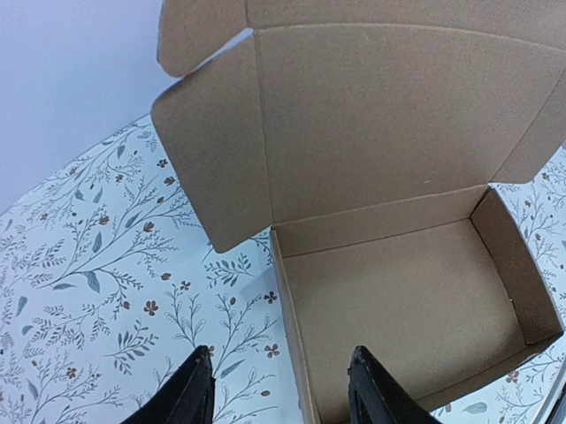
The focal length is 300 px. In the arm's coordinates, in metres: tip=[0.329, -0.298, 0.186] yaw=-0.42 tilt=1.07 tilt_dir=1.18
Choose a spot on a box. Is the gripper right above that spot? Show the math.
Box: pixel (355, 128)
Where the gripper would land: (288, 385)
Offset right in the image ≈ 0.045 m
Offset up in the image ≈ 0.135 m
Image right, in the arm's axes = (cos(yaw), sin(yaw)) = (cos(-0.42), sin(-0.42)) = (0.913, -0.408)
Image up, in the arm's axes = (-sin(yaw), cos(yaw)) = (0.408, 0.913)
Move = offset right × image right + offset up × image up = 0.045 × (0.913, -0.408) + 0.135 × (0.408, 0.913) = (0.096, 0.105) m
Target = tip + move = (0.329, -0.298) + (0.096, 0.105) = (0.425, -0.193) m
Distance to move = √(0.096² + 0.105²) = 0.142 m
Lined up (within 0.02 m)? 0.142 ≥ 0.02, so no
